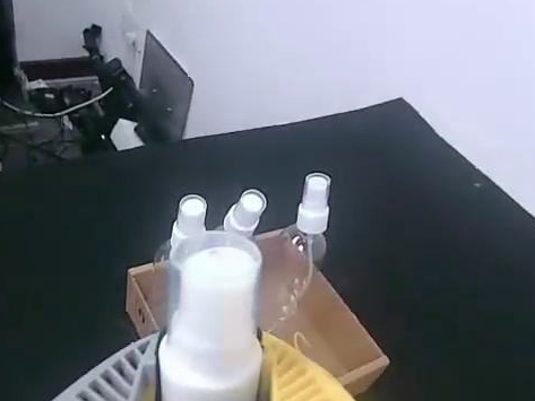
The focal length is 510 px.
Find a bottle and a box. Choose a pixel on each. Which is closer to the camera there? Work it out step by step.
Bottle: at (243, 215), depth ≈ 35.9 cm
Box: at (341, 347), depth ≈ 44.0 cm
Compare the depths: 35.9 < 44.0
Closer to the camera: bottle
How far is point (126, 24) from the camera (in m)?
1.55
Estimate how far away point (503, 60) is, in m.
0.65
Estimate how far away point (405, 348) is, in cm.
48.0
